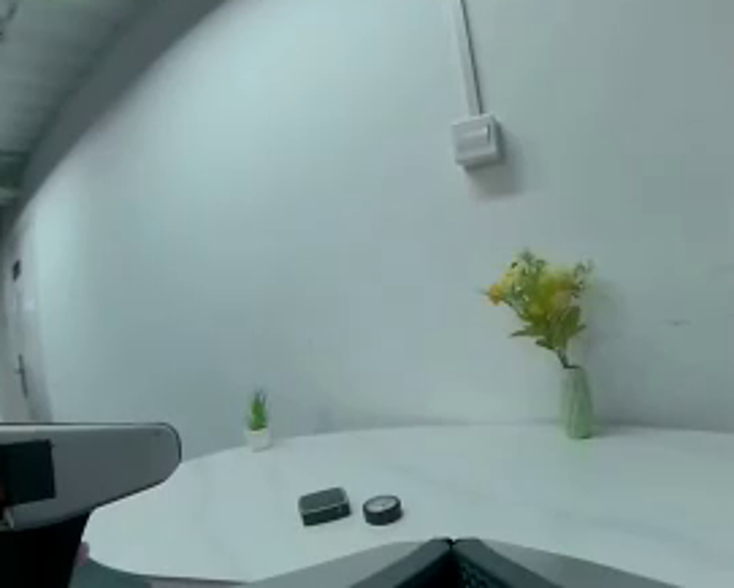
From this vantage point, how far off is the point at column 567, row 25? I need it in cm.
About 66.2 centimeters
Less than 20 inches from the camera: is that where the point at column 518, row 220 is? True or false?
False
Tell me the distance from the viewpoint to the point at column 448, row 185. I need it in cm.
About 80.8 centimeters
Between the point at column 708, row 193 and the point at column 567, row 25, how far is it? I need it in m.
About 0.422 meters
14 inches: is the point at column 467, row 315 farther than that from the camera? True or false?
True
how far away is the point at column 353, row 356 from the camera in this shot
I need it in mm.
About 953 millimeters
